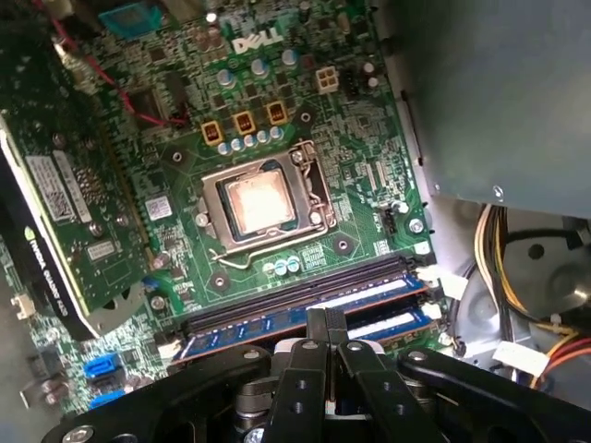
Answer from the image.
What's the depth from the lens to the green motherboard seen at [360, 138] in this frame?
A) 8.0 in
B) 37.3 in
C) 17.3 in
A)

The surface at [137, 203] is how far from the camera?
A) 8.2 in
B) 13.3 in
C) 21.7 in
A)

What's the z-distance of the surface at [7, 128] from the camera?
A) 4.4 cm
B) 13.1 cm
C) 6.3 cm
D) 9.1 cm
B)

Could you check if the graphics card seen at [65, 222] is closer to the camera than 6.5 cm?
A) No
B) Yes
A)

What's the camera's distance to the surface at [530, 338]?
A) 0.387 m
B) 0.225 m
B)

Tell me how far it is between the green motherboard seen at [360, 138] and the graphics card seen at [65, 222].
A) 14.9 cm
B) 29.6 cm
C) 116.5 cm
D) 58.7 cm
A)

